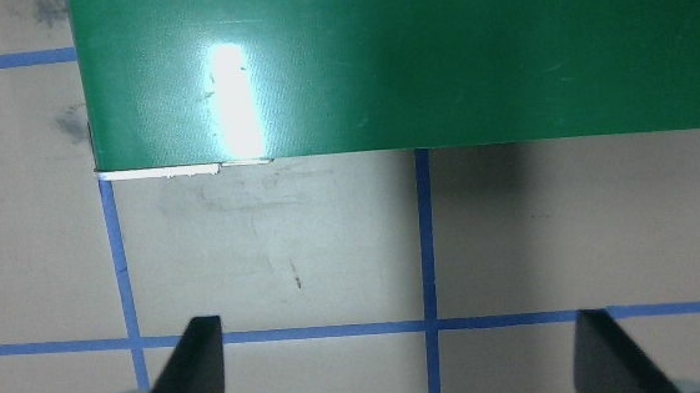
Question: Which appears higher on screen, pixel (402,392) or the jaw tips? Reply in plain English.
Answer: In the 2D image, the jaw tips appear higher than pixel (402,392).

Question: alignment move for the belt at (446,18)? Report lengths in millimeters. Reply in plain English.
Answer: About 45 mm right and 98 mm up.

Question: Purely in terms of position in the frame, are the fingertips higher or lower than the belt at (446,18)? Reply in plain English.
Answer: The fingertips are lower in the frame.

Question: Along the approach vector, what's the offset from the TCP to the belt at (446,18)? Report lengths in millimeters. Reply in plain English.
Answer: 195 mm more.

